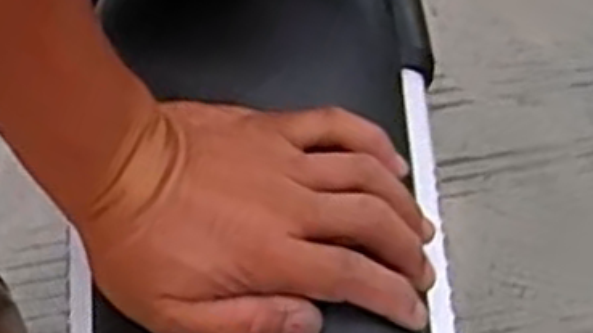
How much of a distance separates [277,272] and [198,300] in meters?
0.04

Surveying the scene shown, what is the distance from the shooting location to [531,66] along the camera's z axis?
127.6cm

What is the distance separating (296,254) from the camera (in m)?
0.47

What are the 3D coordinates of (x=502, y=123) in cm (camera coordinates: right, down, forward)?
(24.6, -5.2, 123.9)

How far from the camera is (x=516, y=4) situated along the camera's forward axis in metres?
1.32

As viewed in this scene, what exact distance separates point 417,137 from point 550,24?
788 millimetres

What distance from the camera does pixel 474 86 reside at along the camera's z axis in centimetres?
126.0

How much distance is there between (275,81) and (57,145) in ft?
0.55

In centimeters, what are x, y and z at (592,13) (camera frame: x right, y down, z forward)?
(37.3, -19.3, 130.3)

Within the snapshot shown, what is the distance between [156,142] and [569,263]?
2.523ft

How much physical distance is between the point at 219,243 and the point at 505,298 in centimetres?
72.7

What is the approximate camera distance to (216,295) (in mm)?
470

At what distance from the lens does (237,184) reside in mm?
483

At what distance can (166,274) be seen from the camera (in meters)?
0.47

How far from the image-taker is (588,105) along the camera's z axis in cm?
124.4

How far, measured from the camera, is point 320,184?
1.604ft

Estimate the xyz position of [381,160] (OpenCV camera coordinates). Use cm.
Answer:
(4.1, -0.3, 49.6)

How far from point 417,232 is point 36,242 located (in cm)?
82.0
